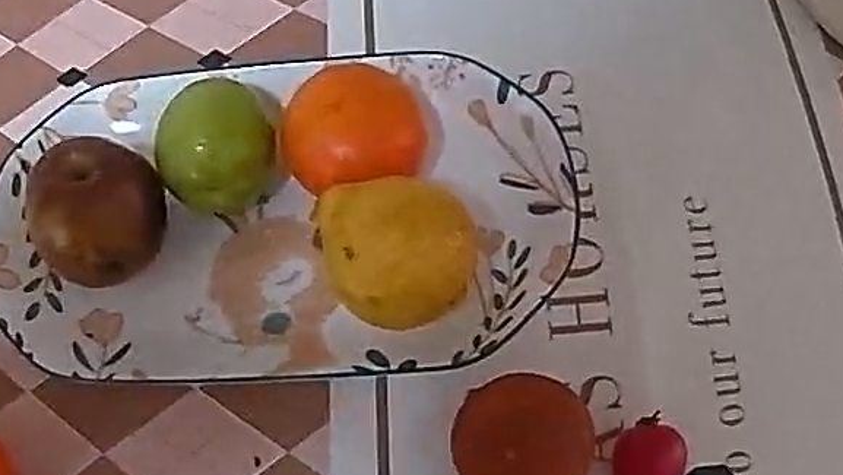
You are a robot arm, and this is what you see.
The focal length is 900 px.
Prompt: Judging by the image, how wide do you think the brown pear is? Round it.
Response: 0.06 meters.

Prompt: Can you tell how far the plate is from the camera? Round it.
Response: 0.40 meters.

